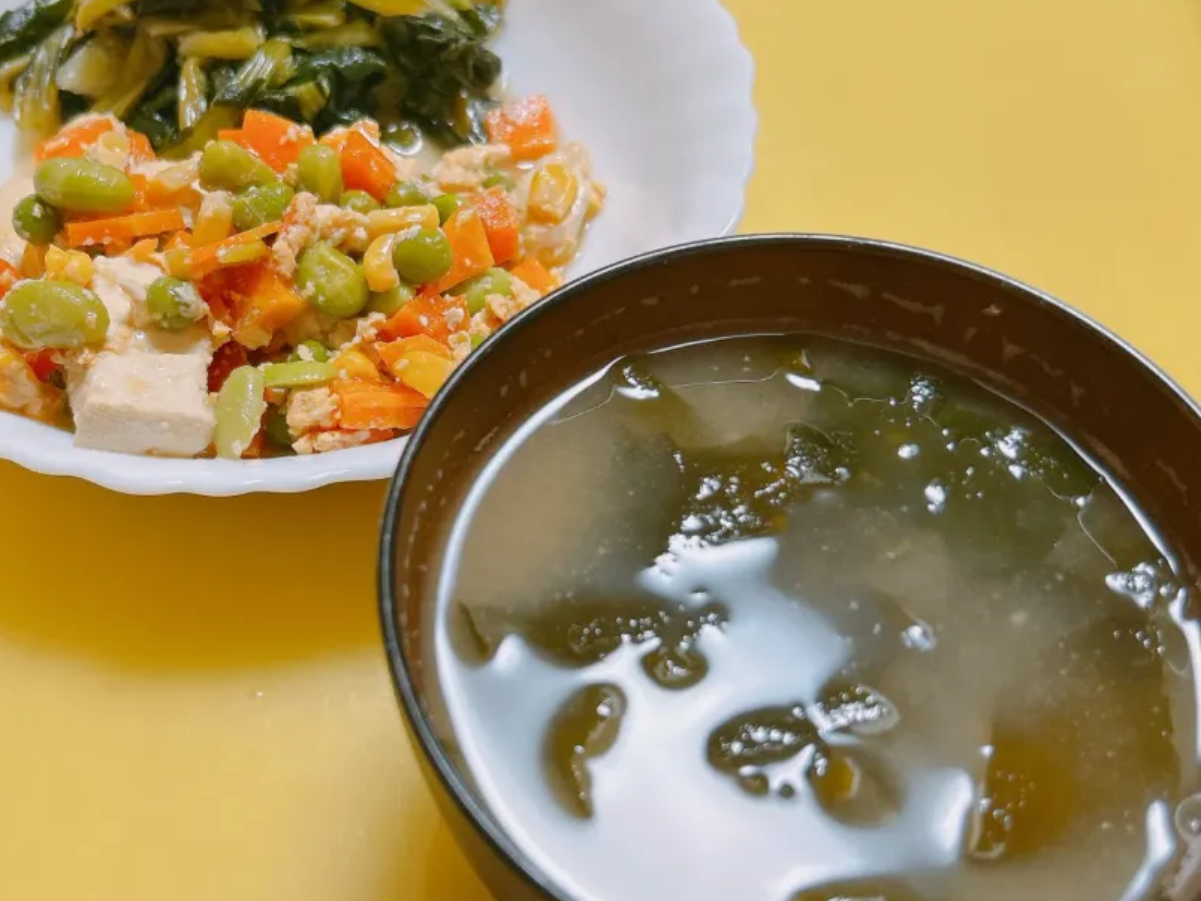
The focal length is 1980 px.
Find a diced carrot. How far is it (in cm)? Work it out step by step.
Pixel: (123, 228)
Opposite edges: (65, 237), (183, 217)
Apparent span = √((183 - 65)² + (237 - 217)²) = 120 px
Real span ≈ 1.9 cm
Distance from the camera = focal length · real span / apparent span = 1980 · 1.9 / 120 = 31.4 cm
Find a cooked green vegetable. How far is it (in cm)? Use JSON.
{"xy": [262, 12], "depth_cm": 35.0}
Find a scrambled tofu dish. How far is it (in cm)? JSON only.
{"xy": [253, 277], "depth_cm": 30.7}
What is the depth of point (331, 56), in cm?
34.5
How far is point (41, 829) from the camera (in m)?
0.265
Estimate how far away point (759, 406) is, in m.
0.249
